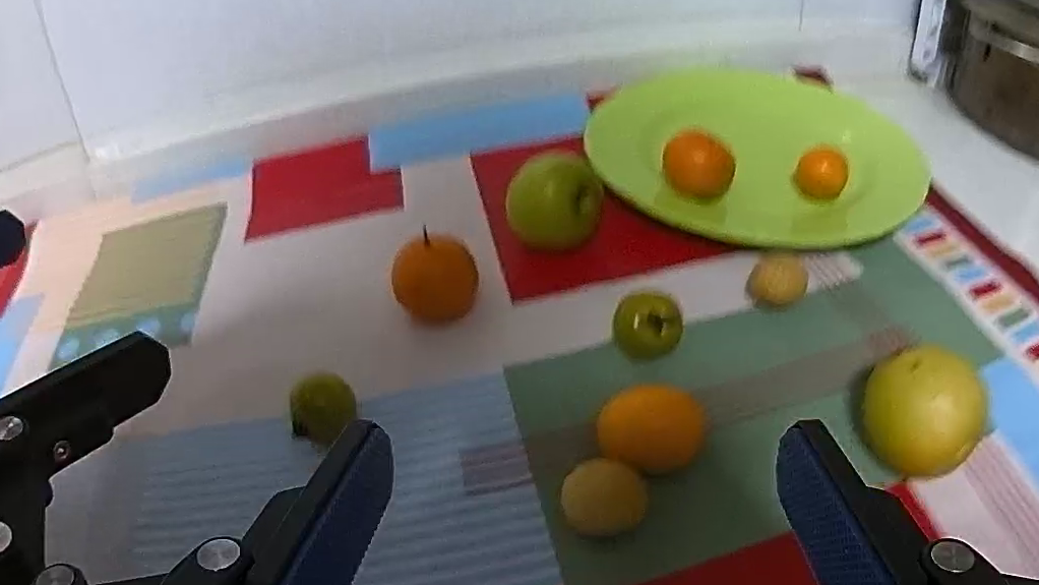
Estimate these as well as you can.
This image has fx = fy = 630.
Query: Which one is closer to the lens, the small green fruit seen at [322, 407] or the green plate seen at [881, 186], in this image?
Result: the small green fruit
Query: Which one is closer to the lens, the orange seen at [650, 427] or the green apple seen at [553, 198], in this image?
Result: the orange
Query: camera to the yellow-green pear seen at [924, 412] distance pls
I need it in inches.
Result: around 7.3 inches
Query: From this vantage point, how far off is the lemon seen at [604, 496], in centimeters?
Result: around 19.0 centimeters
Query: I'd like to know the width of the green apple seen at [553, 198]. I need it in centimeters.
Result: around 5.1 centimeters
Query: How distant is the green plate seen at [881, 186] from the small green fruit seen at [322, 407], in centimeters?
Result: around 32.4 centimeters
